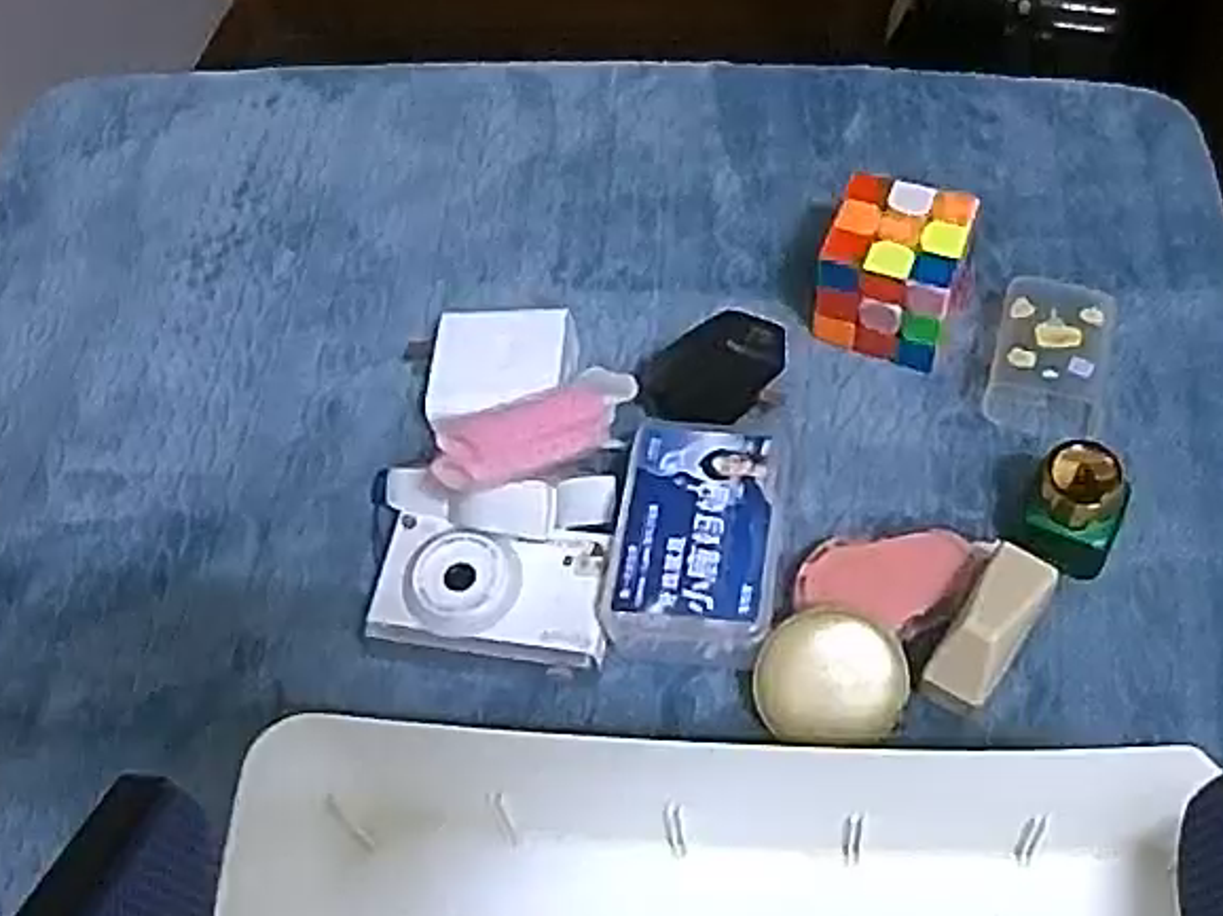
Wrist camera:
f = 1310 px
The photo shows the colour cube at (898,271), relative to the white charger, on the right.
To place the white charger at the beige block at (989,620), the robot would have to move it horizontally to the right in the image.
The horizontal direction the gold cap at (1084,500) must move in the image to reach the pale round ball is left.
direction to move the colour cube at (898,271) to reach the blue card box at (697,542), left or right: left
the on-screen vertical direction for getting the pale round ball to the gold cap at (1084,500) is up
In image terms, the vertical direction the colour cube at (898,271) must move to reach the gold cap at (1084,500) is down.
